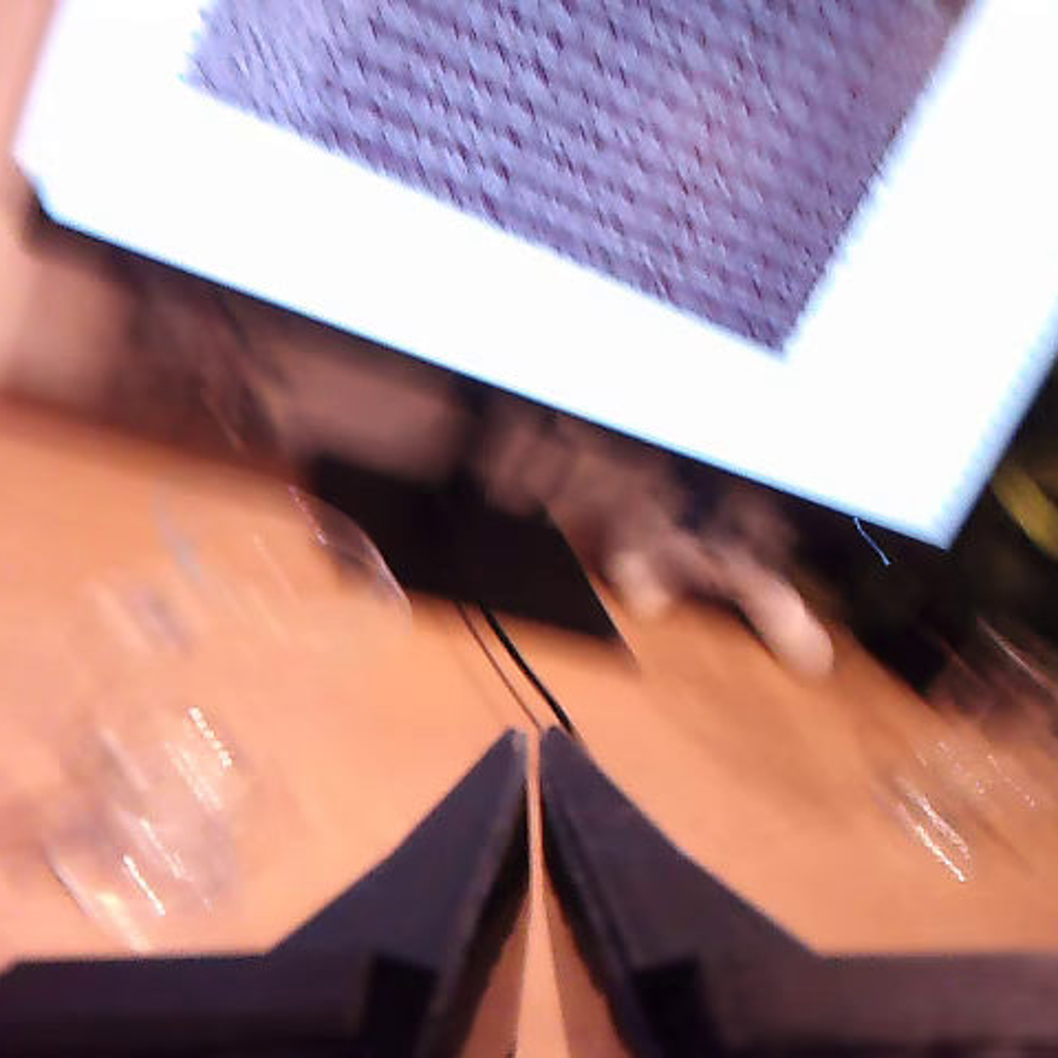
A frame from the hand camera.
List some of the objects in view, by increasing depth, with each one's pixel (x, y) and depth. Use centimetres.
- clear glass: [170, 655]; 38.9 cm
- white game controller: [649, 580]; 64.4 cm

